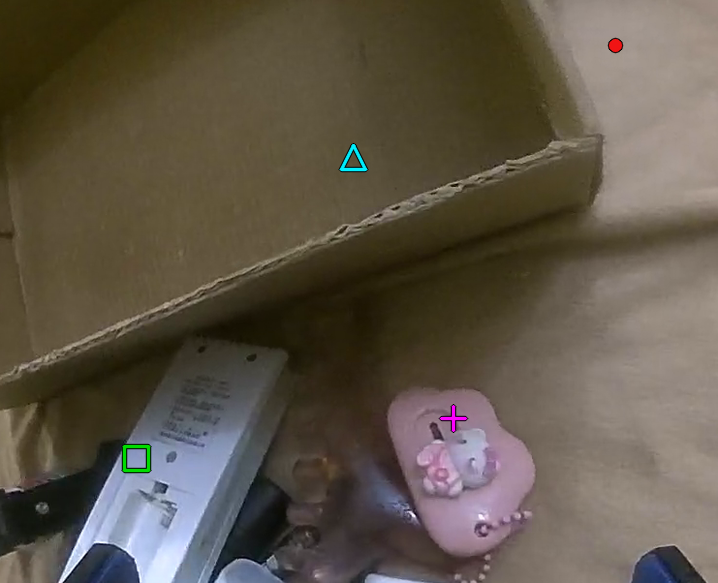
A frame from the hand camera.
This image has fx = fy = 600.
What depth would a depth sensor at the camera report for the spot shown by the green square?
about 19.2 centimeters
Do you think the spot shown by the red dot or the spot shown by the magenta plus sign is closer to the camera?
the spot shown by the magenta plus sign
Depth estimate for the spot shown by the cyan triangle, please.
about 22.3 centimeters
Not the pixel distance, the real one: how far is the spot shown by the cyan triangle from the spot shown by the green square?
about 13.5 centimeters
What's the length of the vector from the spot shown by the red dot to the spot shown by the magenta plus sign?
about 15.3 centimeters
